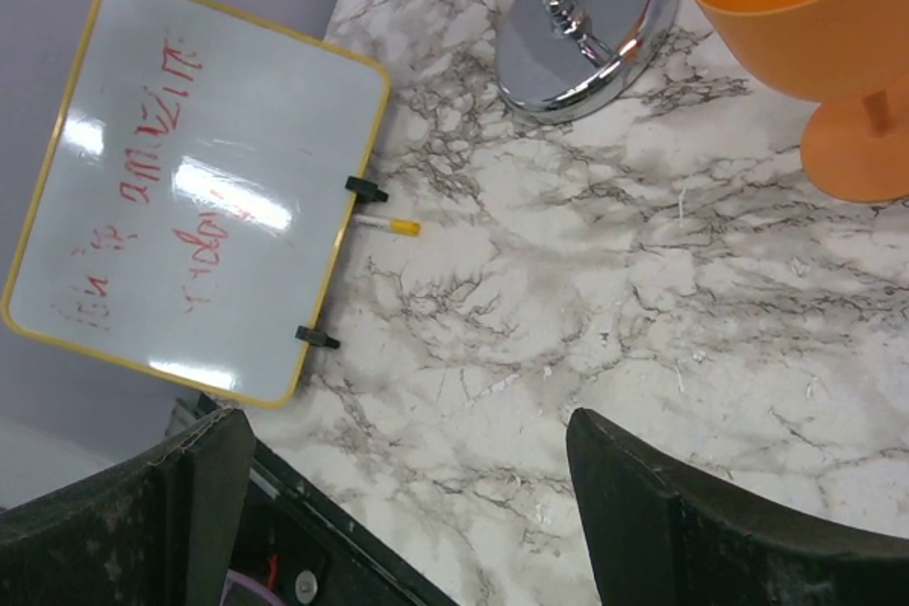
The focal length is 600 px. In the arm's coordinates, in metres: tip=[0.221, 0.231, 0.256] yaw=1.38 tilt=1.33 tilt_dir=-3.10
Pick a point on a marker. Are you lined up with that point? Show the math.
Marker: pixel (390, 224)
Going straight down, the gripper lands at: (728, 502)
Error right in the picture ~ -0.243 m
Error up in the picture ~ 0.271 m
Picture right, in the arm's axes = (cos(yaw), sin(yaw)) = (cos(1.38), sin(1.38)) = (0.190, 0.982)
Picture up, in the arm's axes = (-sin(yaw), cos(yaw)) = (-0.982, 0.190)
Move = error right * picture right + error up * picture up = -0.243 * (0.190, 0.982) + 0.271 * (-0.982, 0.190) = (-0.312, -0.187) m
Goal = tip + move = (0.221, 0.231) + (-0.312, -0.187) = (-0.091, 0.044) m
Length of the move = sqrt((-0.312)**2 + (-0.187)**2) = 0.364 m
Lined up (within 0.02 m)? 0.364 >= 0.02, so no
